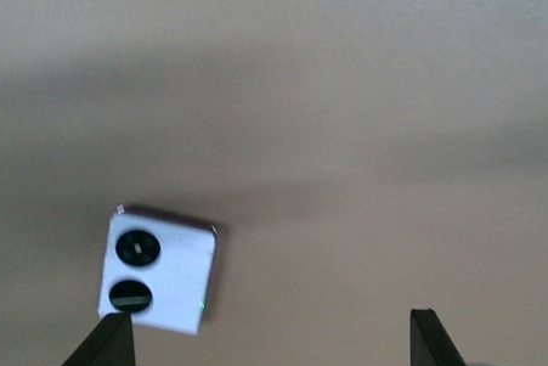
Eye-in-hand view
Q1. In which direction and by how much should the end effector translate sideways to align with the phone located at [157, 271]? [m] Answer in JSON. Use signs: + is right.
A1. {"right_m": -0.091}

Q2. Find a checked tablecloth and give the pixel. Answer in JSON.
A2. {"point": null}

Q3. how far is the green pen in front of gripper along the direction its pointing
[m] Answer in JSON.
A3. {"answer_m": null}

